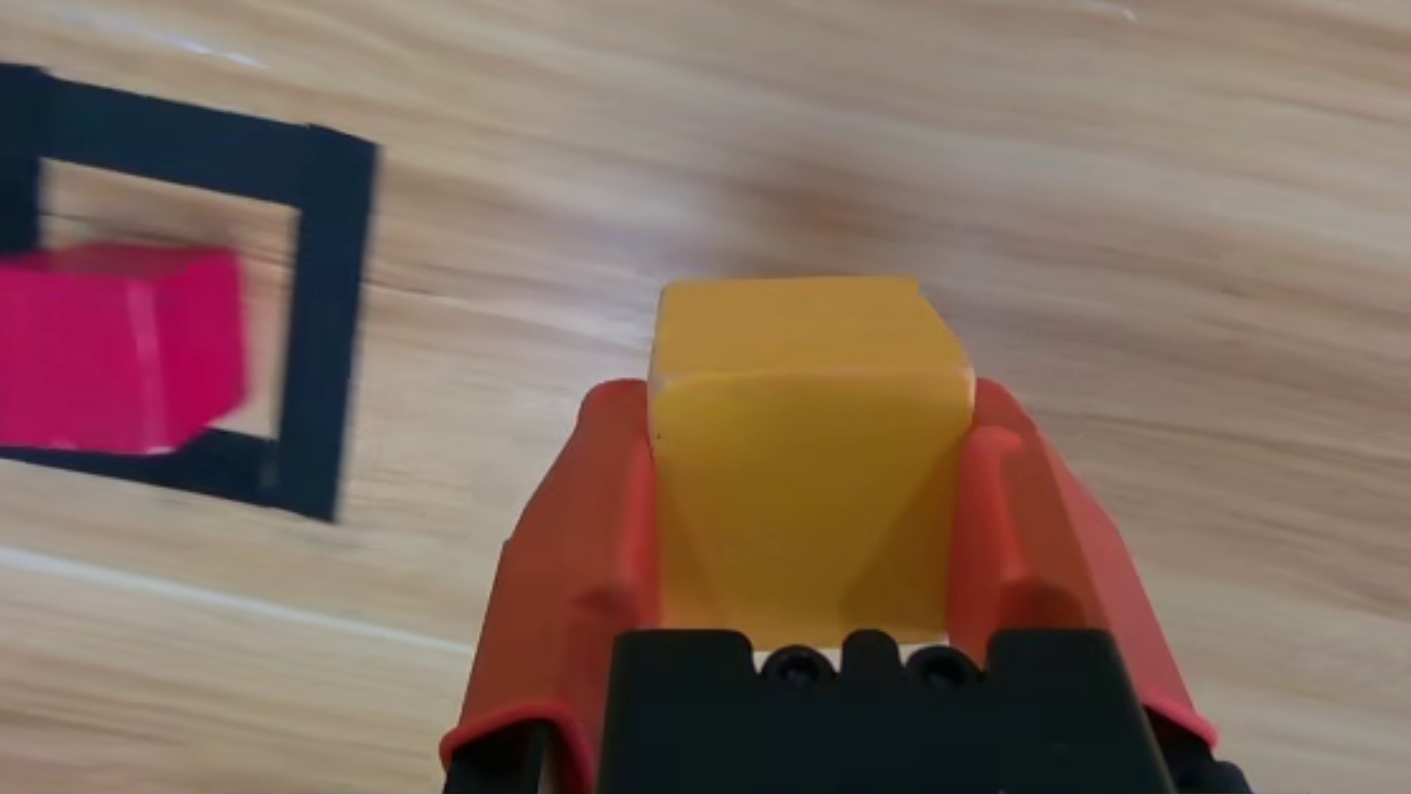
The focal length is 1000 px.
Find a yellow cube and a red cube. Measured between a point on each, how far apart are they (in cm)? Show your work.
Yellow cube: at (810, 399), depth ≈ 12.6 cm
Red cube: at (110, 343), depth ≈ 21.3 cm
Difference in the image plane ≈ 14.6 cm
Depth difference = 21.3 - 12.6 = 8.7 cm
Total distance = √(difference in the image plane² + depth difference²) = √(14.6² + 8.7²) = 17.0 cm
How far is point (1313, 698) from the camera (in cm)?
26.9
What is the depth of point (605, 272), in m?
0.247
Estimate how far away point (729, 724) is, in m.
0.077
